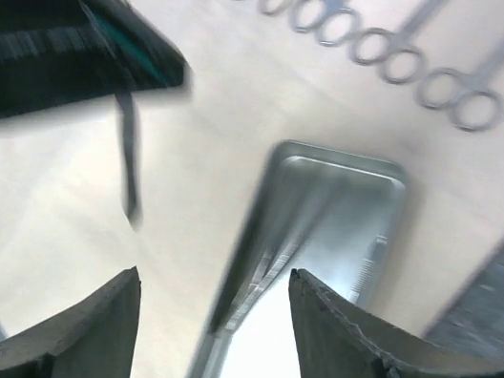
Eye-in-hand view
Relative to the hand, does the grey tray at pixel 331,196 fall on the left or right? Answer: right
